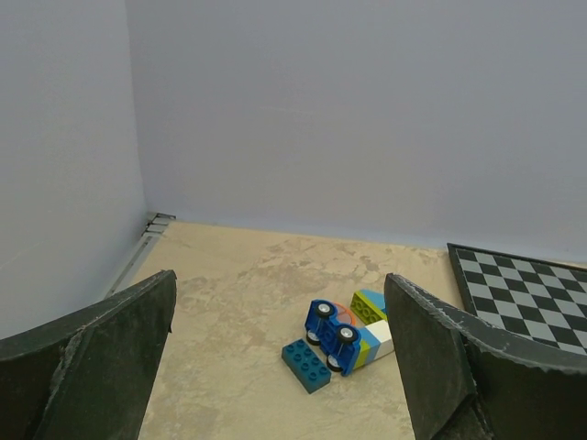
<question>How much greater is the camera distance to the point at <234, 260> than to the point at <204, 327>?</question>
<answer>I'd say 13.9 centimetres.</answer>
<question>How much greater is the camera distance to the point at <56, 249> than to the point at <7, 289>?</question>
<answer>I'd say 7.5 centimetres.</answer>
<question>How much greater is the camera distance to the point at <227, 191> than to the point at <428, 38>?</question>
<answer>I'd say 15.3 centimetres.</answer>
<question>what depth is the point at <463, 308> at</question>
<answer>Close to 58.7 centimetres.</answer>
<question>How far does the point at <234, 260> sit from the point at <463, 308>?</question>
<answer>approx 39.7 centimetres</answer>
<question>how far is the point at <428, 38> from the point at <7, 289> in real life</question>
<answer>It comes to 67.8 centimetres.</answer>
